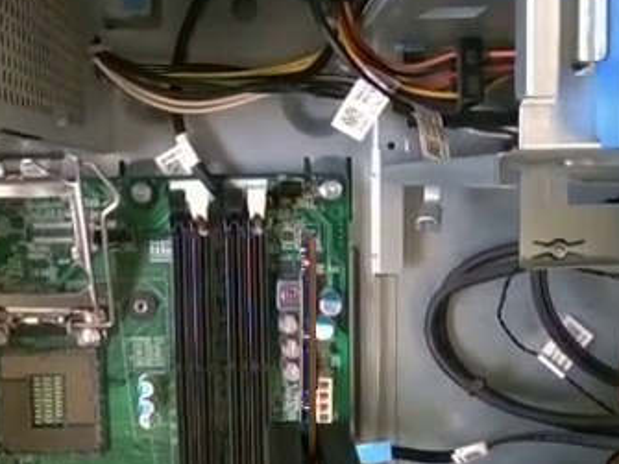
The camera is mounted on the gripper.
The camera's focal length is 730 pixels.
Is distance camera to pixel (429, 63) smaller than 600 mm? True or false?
true
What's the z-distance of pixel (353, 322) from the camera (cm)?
29.4 cm
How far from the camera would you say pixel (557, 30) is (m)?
0.132 m
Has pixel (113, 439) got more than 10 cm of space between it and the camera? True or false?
true
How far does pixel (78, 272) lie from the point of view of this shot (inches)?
10.8 in
